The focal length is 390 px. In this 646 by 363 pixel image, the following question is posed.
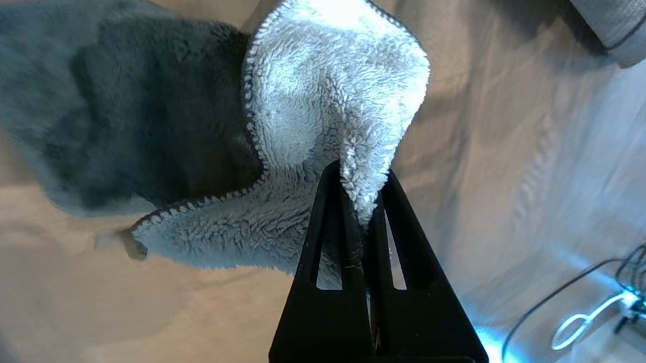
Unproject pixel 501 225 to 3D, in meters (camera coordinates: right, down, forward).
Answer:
(0.237, 0.058, 0.506)

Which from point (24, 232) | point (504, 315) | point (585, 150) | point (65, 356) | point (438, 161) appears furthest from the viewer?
point (504, 315)

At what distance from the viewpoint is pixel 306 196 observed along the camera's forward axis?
0.15 m

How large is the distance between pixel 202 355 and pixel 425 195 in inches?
10.46

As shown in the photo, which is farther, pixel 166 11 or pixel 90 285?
pixel 90 285

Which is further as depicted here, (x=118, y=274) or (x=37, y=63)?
(x=118, y=274)

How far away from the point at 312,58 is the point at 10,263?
227 millimetres

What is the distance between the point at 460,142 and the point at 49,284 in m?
0.35

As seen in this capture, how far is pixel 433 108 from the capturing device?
13.02 inches

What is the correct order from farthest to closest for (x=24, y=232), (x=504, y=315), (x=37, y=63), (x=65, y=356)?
(x=504, y=315) → (x=65, y=356) → (x=24, y=232) → (x=37, y=63)

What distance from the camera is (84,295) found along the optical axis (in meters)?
0.27

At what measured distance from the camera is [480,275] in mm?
553

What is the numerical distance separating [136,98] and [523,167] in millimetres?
424

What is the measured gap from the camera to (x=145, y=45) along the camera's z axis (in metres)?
0.20

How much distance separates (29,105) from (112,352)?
213 millimetres

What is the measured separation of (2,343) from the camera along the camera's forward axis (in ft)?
0.83

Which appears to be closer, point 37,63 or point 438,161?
point 37,63

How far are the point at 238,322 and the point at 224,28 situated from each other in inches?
10.08

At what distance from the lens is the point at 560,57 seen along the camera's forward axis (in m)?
0.39

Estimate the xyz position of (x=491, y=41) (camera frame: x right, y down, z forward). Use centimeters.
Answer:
(14.3, -11.9, 32.8)

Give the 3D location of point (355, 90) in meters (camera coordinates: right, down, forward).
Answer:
(0.012, -0.032, 0.136)

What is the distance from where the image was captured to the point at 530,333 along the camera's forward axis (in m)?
0.79

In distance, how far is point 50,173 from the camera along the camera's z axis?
0.697 feet
